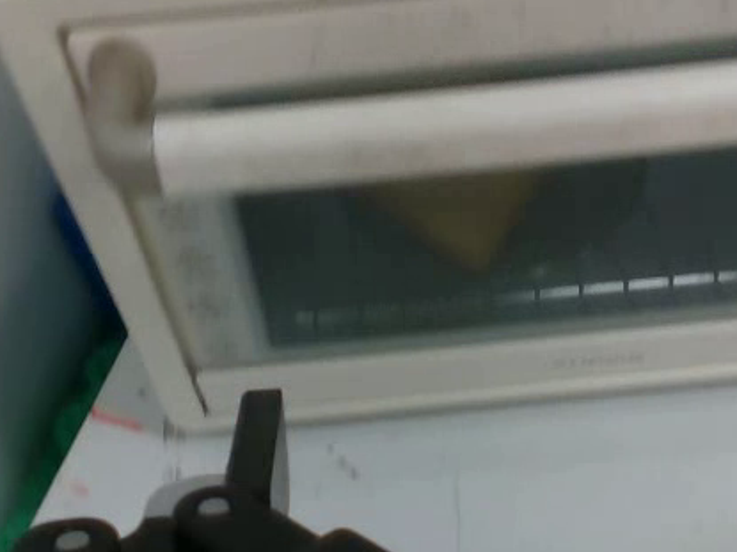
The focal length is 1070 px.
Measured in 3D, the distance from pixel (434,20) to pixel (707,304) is 257 mm.
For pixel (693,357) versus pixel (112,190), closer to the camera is pixel (112,190).
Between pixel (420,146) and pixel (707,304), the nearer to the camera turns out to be pixel (420,146).
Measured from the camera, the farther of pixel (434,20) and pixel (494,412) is pixel (494,412).
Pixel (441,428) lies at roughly 586 mm from the camera.
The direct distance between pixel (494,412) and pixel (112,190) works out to 277 mm.
